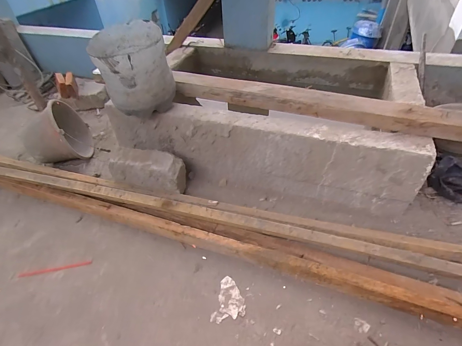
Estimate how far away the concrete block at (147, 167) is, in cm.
108.3
